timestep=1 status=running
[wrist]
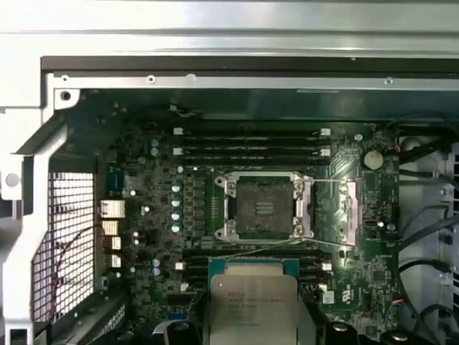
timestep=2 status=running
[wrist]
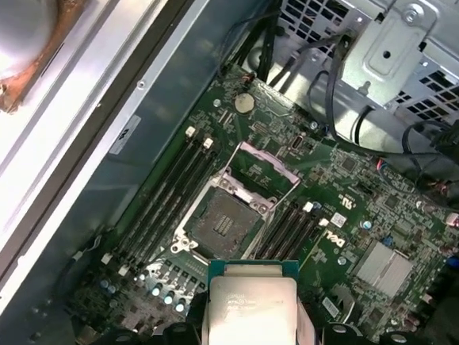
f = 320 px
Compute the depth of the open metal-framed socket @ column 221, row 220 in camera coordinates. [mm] Approx. 316 millimetres
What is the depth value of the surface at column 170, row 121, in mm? Approx. 280 millimetres
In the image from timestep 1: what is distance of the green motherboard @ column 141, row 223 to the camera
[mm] Approx. 331 millimetres
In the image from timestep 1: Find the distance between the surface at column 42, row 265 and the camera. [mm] Approx. 200 millimetres
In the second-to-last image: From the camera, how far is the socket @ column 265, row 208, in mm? Approx. 327 millimetres
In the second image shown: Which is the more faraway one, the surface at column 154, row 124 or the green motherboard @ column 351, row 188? The green motherboard @ column 351, row 188
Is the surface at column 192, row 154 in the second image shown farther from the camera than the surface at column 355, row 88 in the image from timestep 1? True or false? True
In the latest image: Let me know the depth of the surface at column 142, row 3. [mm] Approx. 345 millimetres
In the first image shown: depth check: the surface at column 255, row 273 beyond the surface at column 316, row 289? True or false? False
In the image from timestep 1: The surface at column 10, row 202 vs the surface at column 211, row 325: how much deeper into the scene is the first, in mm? Approx. 180 millimetres
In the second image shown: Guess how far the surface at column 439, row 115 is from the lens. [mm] Approx. 299 millimetres
